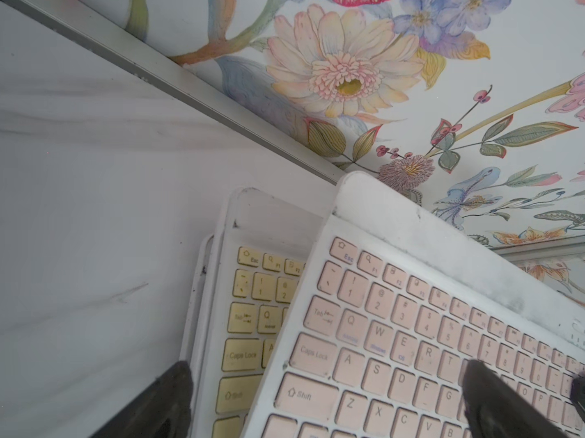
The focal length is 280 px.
Input: Do you know how far the fingertips are from the pink keypad at pixel column 408, row 343?
A. 9.0 centimetres
B. 6.1 centimetres
Output: B
Input: my fingertips and the yellow keypad at pixel column 250, row 322: how far apart?
A. 7.2 centimetres
B. 4.8 centimetres
C. 3.2 centimetres
Output: A
